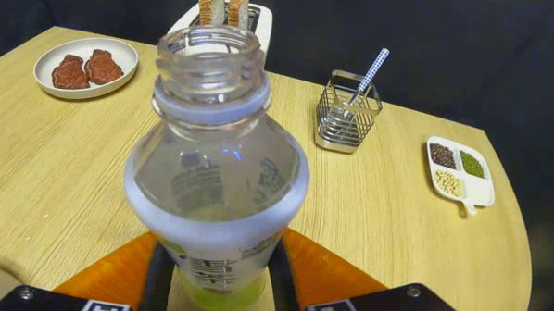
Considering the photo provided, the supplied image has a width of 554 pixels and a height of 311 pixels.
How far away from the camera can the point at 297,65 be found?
1.876 feet

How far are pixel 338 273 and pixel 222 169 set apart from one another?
0.069 meters

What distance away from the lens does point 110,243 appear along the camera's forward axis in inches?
10.65

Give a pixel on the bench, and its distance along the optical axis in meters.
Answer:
[11,169], 0.285 meters

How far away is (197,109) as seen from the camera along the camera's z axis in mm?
73

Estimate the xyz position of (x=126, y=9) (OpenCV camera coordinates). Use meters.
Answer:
(-0.320, -0.357, 0.524)

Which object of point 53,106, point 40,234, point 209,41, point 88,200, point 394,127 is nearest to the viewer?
point 209,41

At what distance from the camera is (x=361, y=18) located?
47.3 centimetres

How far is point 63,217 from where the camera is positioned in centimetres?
27.2

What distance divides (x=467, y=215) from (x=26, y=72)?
0.842m

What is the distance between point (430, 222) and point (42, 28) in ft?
3.372

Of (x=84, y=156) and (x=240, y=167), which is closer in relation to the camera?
(x=240, y=167)

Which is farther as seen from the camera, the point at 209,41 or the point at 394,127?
the point at 394,127

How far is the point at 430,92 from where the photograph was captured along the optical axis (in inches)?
22.34

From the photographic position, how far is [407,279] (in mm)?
316

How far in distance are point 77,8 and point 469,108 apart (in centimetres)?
96.7

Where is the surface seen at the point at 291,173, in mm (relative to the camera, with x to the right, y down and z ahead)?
(5, 7, 97)

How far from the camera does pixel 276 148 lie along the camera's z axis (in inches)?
3.70
